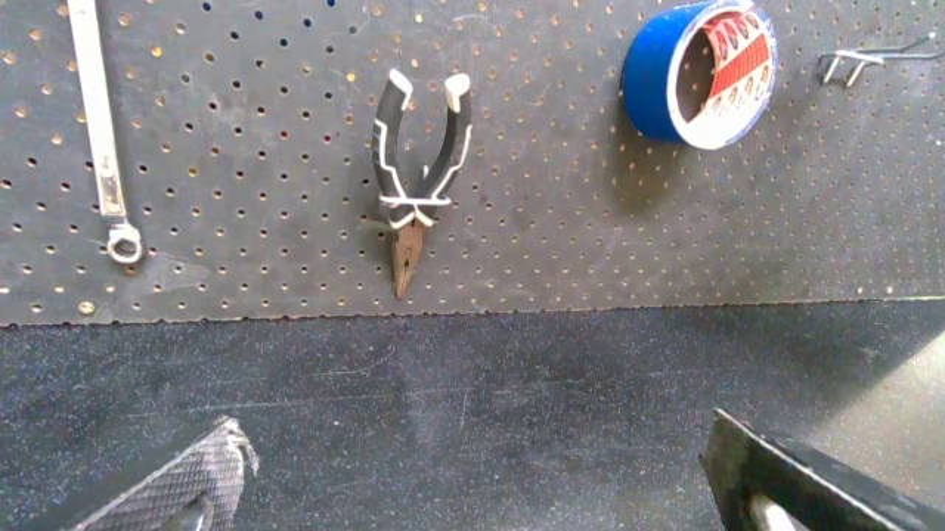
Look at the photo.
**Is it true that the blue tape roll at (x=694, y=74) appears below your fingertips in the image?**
no

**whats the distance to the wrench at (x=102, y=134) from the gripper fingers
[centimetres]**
27.7 centimetres

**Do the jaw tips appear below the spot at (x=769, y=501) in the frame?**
no

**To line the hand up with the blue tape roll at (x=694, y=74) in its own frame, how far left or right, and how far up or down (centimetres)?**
15.1 centimetres right and 4.4 centimetres up

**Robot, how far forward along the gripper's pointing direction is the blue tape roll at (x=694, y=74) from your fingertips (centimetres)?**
31.8 centimetres

